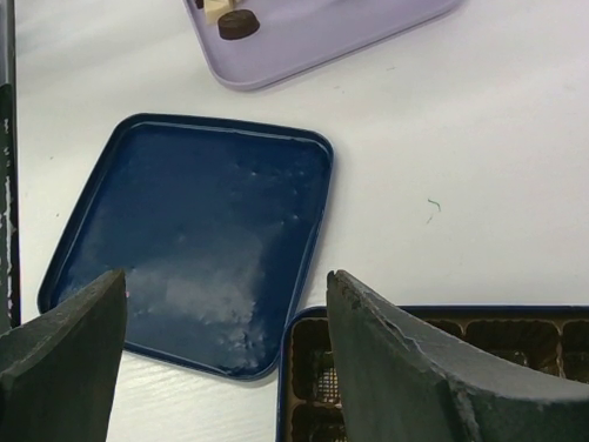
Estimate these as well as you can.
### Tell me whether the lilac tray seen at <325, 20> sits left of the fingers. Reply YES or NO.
NO.

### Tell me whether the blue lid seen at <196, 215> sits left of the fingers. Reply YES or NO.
YES.

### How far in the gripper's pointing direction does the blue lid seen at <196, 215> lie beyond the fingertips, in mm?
160 mm.

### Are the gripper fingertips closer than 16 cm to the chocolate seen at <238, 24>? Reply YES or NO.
NO.

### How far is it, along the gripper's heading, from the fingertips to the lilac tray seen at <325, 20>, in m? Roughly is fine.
0.33 m.

